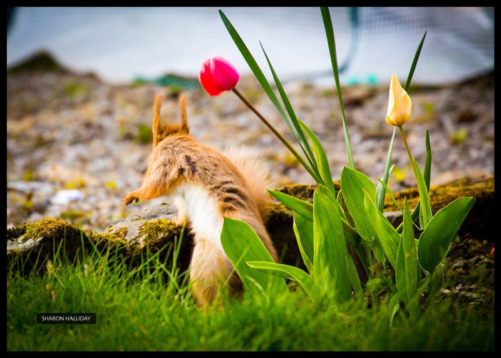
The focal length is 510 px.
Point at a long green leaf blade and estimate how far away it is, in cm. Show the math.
Position in the image: (262, 80)
Edges: (220, 10), (317, 179)
Apparent size = sqrt((317 - 220)**2 + (179 - 10)**2) = 195 px
True size ~ 19.5 cm
Depth = focal length * true size / apparent size = 510 * 19.5 / 195 = 51.0 cm
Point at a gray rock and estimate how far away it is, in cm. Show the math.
Position in the image: (141, 219)
Edges: (106, 233), (173, 206)
Apparent size = sqrt((173 - 106)**2 + (233 - 206)**2) = 72 px
True size ~ 9.7 cm
Depth = focal length * true size / apparent size = 510 * 9.7 / 72 = 68.7 cm
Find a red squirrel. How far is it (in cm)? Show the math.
Position in the image: (206, 195)
Edges: (161, 94), (240, 287)
Apparent size = sqrt((240 - 161)**2 + (287 - 94)**2) = 209 px
True size ~ 24.1 cm
Depth = focal length * true size / apparent size = 510 * 24.1 / 209 = 58.8 cm
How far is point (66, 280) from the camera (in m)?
0.52
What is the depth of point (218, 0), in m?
0.53
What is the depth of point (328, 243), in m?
0.50
